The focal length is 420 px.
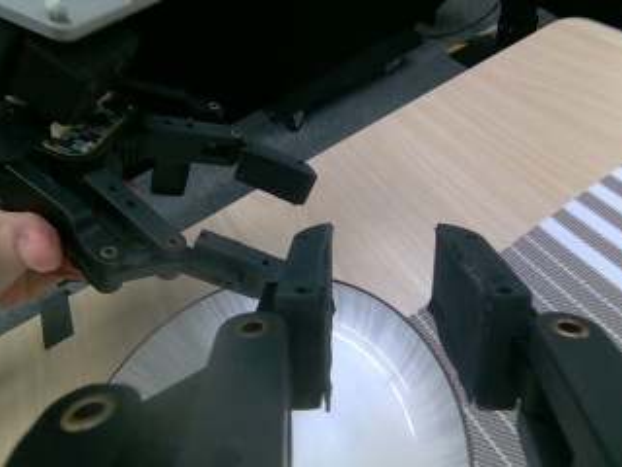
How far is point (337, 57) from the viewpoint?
4.332ft

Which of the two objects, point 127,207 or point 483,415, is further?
point 483,415

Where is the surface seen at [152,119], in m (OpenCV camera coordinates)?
(-0.074, -0.054, 0.207)

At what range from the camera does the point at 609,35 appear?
1.174ft

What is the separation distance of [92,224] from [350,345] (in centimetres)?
13.9

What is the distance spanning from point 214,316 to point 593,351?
20.4 centimetres

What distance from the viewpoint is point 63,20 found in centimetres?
15.3

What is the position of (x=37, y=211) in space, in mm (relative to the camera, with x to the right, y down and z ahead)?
(-104, -9, 170)

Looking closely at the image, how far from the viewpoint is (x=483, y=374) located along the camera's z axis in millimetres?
74

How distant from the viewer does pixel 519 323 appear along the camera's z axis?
0.073 m

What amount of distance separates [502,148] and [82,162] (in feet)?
0.906

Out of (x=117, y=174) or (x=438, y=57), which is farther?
(x=438, y=57)

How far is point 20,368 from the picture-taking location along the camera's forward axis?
30.7 cm

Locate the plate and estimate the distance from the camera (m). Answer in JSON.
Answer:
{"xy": [374, 399], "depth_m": 0.215}

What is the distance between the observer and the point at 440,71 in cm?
139.7

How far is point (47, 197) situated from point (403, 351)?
166 mm

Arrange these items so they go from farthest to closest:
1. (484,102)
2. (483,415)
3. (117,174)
(484,102), (483,415), (117,174)

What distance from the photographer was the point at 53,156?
17.2 cm
